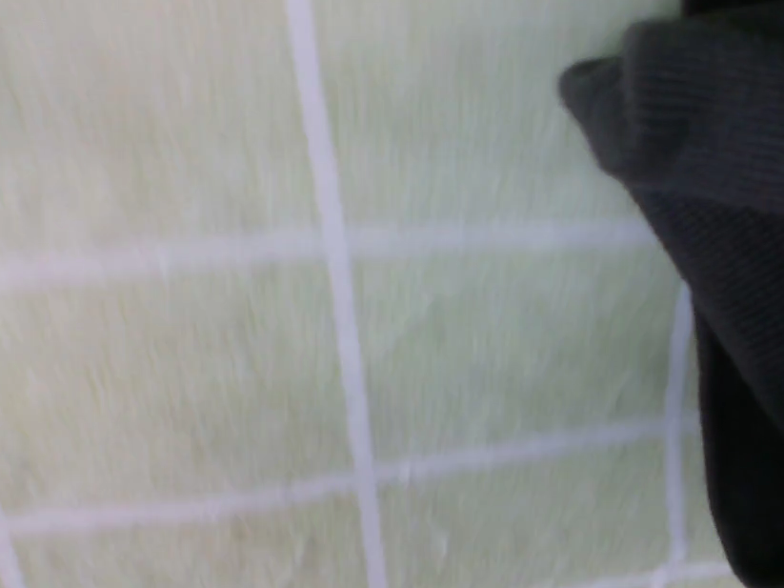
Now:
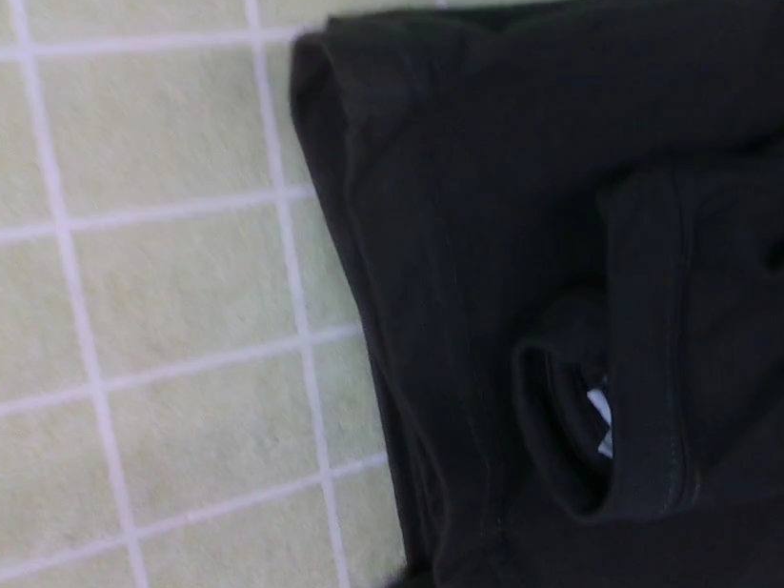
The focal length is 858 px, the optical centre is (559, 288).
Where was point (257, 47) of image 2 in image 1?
out of view
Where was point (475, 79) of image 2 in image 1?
out of view
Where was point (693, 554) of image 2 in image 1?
out of view
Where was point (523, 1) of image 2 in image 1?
out of view
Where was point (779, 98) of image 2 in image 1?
out of view
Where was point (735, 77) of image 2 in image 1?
out of view
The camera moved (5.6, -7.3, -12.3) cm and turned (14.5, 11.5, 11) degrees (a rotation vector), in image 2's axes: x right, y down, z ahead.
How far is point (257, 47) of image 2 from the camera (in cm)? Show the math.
In image 1: out of view, so can't triangulate
Depth: about 20.6 cm
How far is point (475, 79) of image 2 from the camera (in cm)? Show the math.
In image 1: out of view, so can't triangulate
Depth: about 20.6 cm
